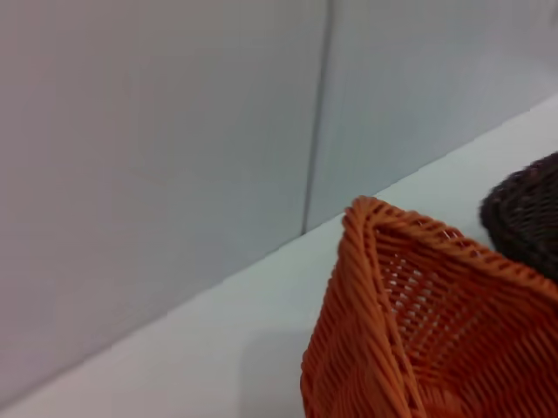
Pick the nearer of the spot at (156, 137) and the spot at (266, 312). The spot at (156, 137)
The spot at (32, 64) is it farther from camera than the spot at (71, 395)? Nope
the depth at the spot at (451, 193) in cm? 60.3 cm
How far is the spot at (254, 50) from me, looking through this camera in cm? 36.4 cm
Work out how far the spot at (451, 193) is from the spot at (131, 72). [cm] 41.3 cm
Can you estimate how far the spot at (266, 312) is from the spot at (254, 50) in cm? 20.9 cm
